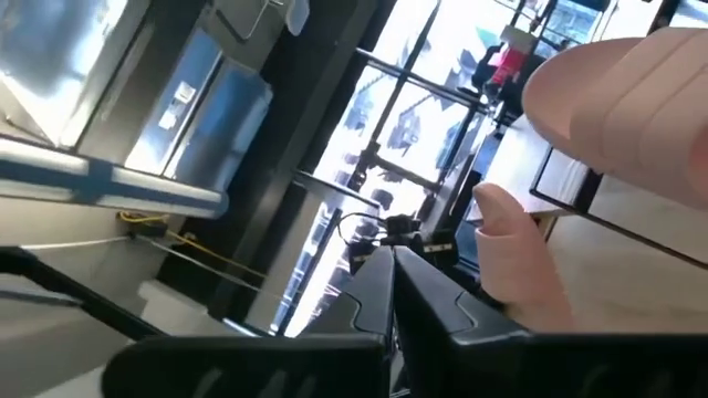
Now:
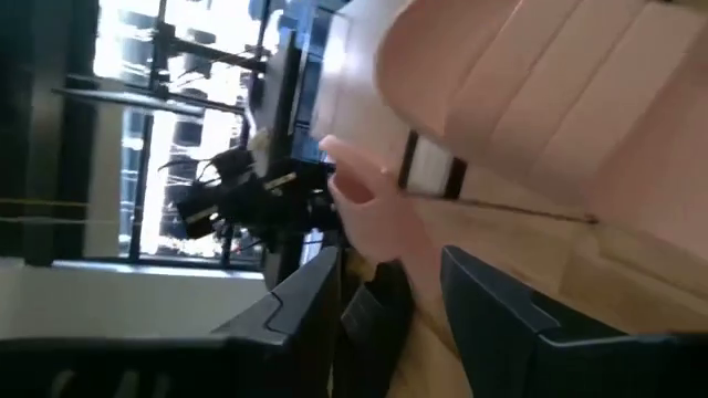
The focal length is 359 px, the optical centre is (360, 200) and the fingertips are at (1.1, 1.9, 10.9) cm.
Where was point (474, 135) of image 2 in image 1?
[590, 134]
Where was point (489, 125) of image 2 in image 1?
[600, 121]
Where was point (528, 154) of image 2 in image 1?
[633, 136]
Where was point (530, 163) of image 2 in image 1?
[636, 145]
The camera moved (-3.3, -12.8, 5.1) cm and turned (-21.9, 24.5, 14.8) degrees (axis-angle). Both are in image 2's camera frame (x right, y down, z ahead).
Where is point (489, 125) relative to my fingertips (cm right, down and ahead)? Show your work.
In image 1: (600, 121)
Lens distortion: small
Without the rotation = (600, 121) rotated by (21.9, -24.5, -14.8) degrees = (398, -61)
Shift in y = -61 − 125 = -186 px
Pixels from centre = -61 − 200 = -261 px
Depth = (focal length × move down − pixels from centre × move ahead) / shift = (359 × (-12.8) − (-261) × 5.1) / (-186) = (-4595.2 − (-1331.1)) / (-186) = -3264.1 / (-186) = 17.5 cm
Right of the camera = (x − centre x) × depth / focal length = (489 − 360) × 17.5 / 359 = 6.3 cm
Down from the camera = (y − centre y) × depth / focal length = (125 − 200) × 17.5 / 359 = -3.7 cm
From the fingertips = (right, down, depth) − fingertips = (6.3, -3.7, 17.5) − (1.1, 1.9, 10.9) = (5.2, -5.6, 6.6) cm
Between the fingers? no
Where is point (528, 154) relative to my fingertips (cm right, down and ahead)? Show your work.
In image 1: (633, 136)
Lens distortion: small
Without the rotation = (633, 136) rotated by (21.9, -24.5, -14.8) degrees = (427, -45)
Shift in y = -45 − 154 = -199 px
Pixels from centre = -45 − 200 = -245 px
Depth = (focal length × move down − pixels from centre × move ahead) / shift = (359 × (-12.8) − (-245) × 5.1) / (-199) = (-4595.2 − (-1249.5)) / (-199) = -3345.7 / (-199) = 16.8 cm
Right of the camera = (x − centre x) × depth / focal length = (528 − 360) × 16.8 / 359 = 7.9 cm
Down from the camera = (y − centre y) × depth / focal length = (154 − 200) × 16.8 / 359 = -2.2 cm
From the fingertips = (right, down, depth) − fingertips = (7.9, -2.2, 16.8) − (1.1, 1.9, 10.9) = (6.8, -4.1, 5.9) cm
Between the fingers? no
